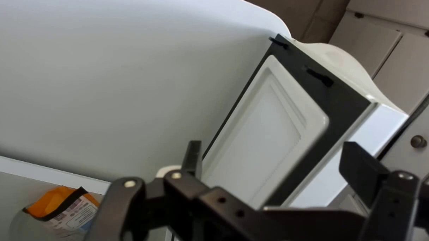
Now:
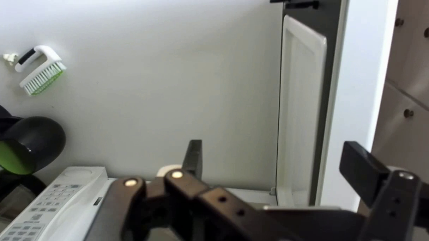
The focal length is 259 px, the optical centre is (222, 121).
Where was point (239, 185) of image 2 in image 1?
hidden
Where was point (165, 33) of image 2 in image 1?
[93, 10]
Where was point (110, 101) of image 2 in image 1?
[5, 64]
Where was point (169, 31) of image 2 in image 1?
[97, 9]
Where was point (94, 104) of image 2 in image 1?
out of view
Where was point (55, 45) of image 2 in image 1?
out of view
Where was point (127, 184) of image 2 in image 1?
on the gripper
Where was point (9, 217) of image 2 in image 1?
out of view
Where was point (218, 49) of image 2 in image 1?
[149, 46]
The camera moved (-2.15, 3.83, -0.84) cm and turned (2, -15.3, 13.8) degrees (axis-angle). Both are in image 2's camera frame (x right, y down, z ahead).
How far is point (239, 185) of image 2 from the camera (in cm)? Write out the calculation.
In image 1: hidden, so can't triangulate
Depth by eye ~ 62.3 cm
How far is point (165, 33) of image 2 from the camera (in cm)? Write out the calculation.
In image 1: (93, 10)
Lens distortion: small
With the camera's turn undone = (93, 10) rotated by (-2, 15.3, -13.8) degrees = (153, 53)
Disparity in y = 53 - 33 = 20 px
Pixels from centre = 53 - 121 = -68 px
Depth = (focal length * move down - pixels from centre * move ahead) / disparity = (259 * 3.83 - (-68) * (-0.84)) / 20 = (991.97 - 57.12) / 20 = 934.85 / 20 = 46.7 cm
